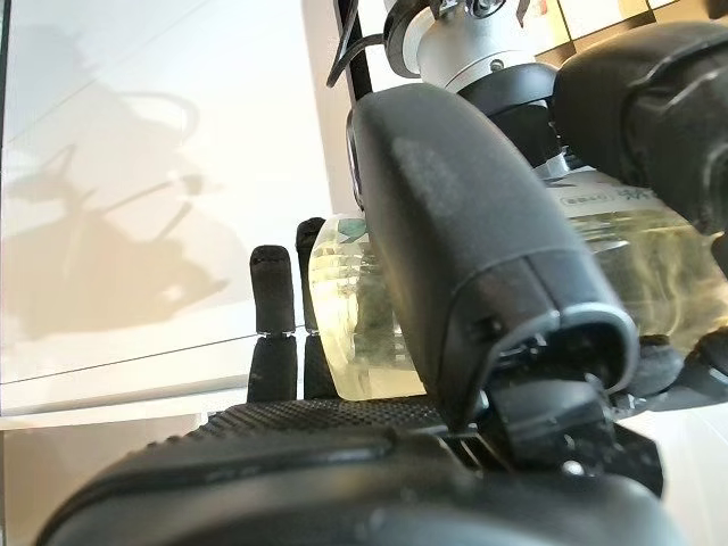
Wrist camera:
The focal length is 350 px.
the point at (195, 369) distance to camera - 420 mm.
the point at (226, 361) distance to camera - 397 mm.
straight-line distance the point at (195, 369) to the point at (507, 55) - 434 mm.
